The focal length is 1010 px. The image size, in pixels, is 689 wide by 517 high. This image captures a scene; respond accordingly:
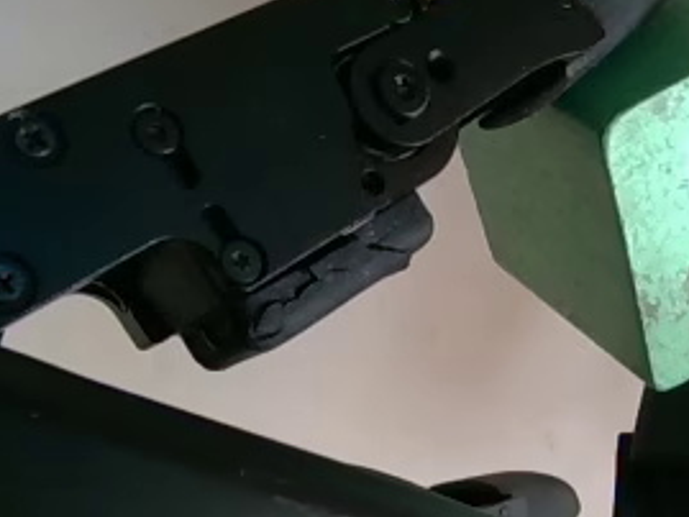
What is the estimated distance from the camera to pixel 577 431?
35.2 centimetres

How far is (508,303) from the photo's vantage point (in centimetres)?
32.5

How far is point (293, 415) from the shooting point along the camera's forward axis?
0.349 m

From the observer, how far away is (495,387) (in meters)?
0.343

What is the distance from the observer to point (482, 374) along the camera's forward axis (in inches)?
13.36

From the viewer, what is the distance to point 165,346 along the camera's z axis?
0.333 m
